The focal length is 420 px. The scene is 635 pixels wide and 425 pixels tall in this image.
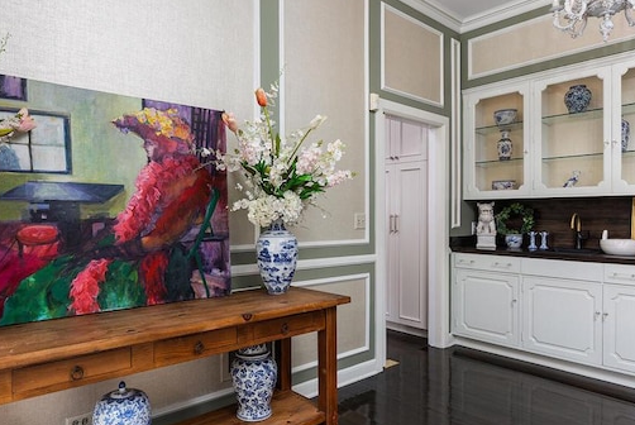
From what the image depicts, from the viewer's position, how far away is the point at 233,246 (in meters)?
2.46

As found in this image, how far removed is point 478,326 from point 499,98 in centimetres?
221

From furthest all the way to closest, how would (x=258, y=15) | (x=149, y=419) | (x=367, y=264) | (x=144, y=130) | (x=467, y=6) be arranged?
(x=467, y=6) > (x=367, y=264) > (x=258, y=15) > (x=144, y=130) > (x=149, y=419)

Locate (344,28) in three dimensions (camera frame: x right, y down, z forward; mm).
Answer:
(199, -1371, 3140)

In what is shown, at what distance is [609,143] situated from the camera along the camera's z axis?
3.45 metres

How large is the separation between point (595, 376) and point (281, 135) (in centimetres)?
304

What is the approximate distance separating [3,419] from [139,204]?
1062 mm

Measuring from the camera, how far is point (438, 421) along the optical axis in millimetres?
2609

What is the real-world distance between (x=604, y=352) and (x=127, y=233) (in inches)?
137

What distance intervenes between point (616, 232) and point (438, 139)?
168 centimetres

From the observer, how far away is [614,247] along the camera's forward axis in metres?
3.33

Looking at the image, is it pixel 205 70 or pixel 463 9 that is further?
pixel 463 9

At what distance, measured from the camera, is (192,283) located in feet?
7.09

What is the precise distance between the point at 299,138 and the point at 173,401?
5.41 ft

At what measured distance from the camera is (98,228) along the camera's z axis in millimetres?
1893

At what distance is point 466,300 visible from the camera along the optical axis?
13.3ft

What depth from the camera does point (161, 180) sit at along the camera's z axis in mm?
2098

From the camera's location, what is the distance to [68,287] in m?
1.77

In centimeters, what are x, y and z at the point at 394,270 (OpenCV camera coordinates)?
(84, 64, 465)

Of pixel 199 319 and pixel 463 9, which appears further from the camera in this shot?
pixel 463 9

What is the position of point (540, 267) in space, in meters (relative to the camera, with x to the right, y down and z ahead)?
(1.86, 0.46, 3.57)

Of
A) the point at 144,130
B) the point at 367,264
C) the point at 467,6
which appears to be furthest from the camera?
the point at 467,6

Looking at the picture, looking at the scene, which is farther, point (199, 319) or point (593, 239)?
point (593, 239)
